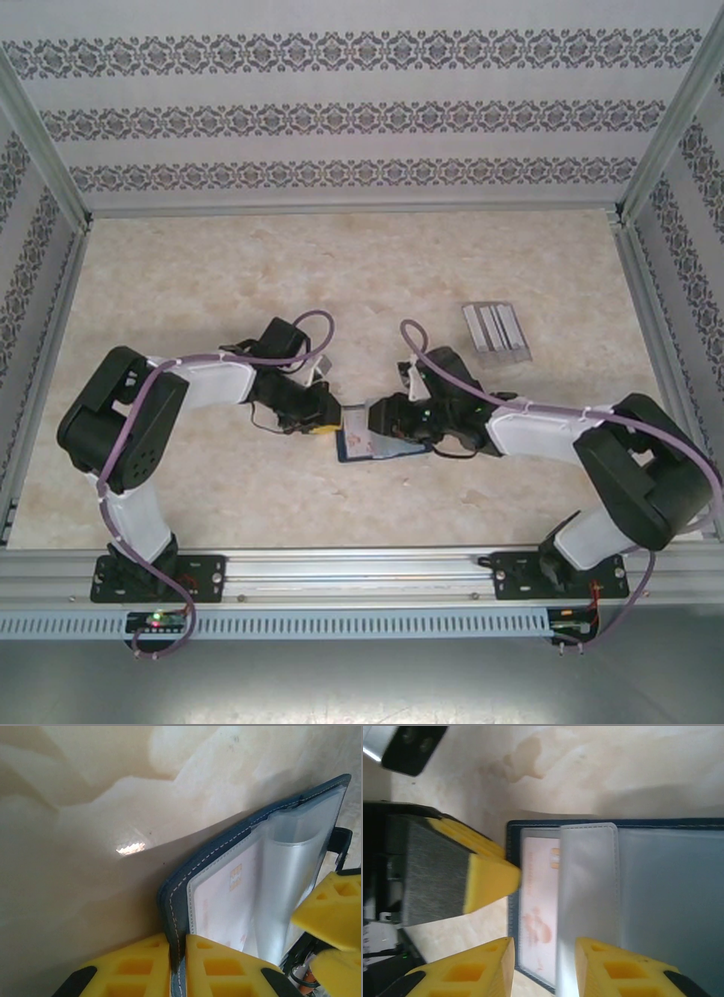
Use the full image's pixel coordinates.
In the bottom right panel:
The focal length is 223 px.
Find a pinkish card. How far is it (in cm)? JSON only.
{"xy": [541, 895], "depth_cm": 13.6}
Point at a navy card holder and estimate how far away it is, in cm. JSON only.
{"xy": [668, 890], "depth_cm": 9.2}
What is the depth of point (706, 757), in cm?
7.9
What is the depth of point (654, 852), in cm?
9.5
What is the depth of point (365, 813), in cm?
10.4
